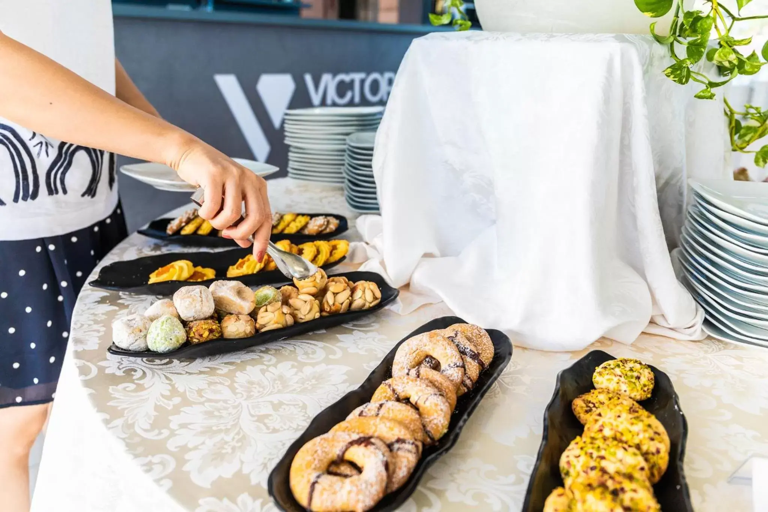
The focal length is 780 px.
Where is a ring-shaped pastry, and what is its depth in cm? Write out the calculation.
Position in the image: (393, 442)
Edge pixels: (353, 418), (413, 467)
Size in the image = sqrt((413 - 353)^2 + (467 - 418)^2) = 77 px
True size: about 7.9 cm
Distance = focal length * true size / size in the image = 780 * 7.9 / 77 = 80.0 cm
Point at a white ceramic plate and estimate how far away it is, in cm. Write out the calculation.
Position in the image: (173, 179)
Edge pixels: (124, 173), (278, 169)
Size in the image = sqrt((278 - 124)^2 + (173 - 169)^2) = 154 px
True size: about 27.2 cm
Distance = focal length * true size / size in the image = 780 * 27.2 / 154 = 137.8 cm
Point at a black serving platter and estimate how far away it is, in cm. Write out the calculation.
Position in the image: (273, 334)
Edge pixels: (109, 352), (397, 292)
Size in the image = sqrt((397 - 109)^2 + (352 - 292)^2) = 294 px
True size: about 39.0 cm
Distance = focal length * true size / size in the image = 780 * 39.0 / 294 = 103.5 cm
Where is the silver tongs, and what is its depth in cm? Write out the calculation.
Position in the image: (274, 251)
Edge pixels: (193, 194), (309, 275)
Size in the image = sqrt((309 - 193)^2 + (275 - 194)^2) = 141 px
True size: about 21.0 cm
Distance = focal length * true size / size in the image = 780 * 21.0 / 141 = 116.2 cm
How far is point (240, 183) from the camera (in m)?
1.002
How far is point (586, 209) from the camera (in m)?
1.043
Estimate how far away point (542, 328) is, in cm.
108.2
